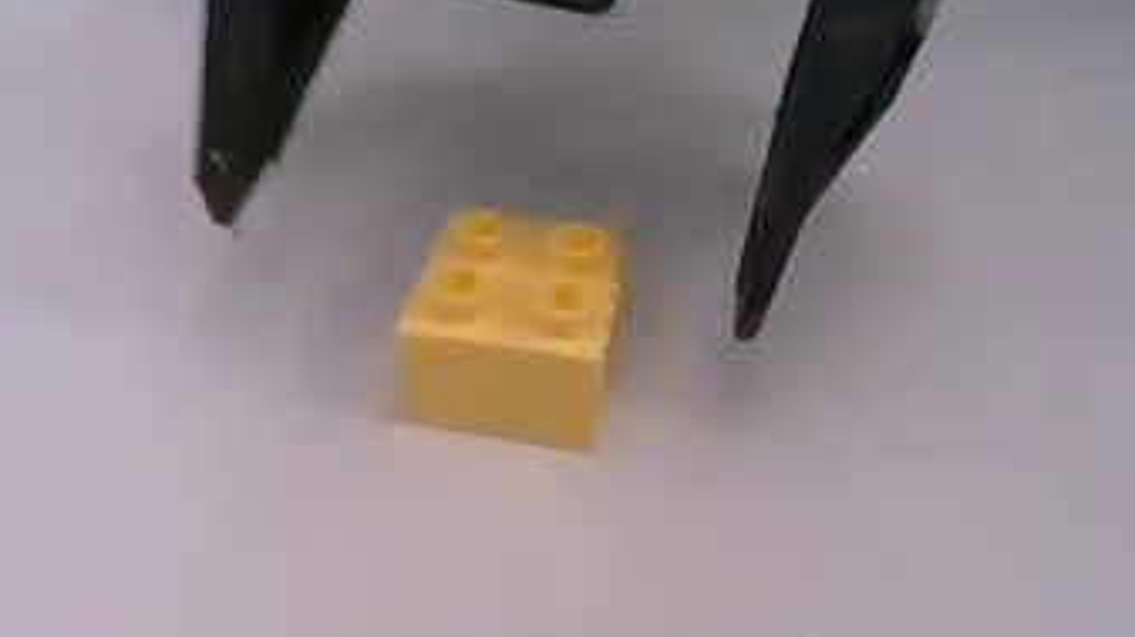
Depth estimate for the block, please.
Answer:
I'd estimate 20.2cm.
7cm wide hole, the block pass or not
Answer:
Yes.
